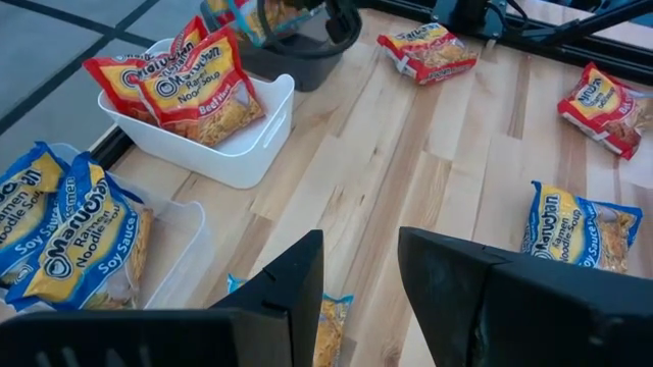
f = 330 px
Between the point at (147, 20) and the point at (55, 240), the lens is nearest to the point at (55, 240).
The point at (200, 93) sits 38.8 cm from the camera.
The point at (185, 85) appears at a camera distance of 37.4 cm.
The image puts the point at (70, 128) at a depth of 139.8 cm.
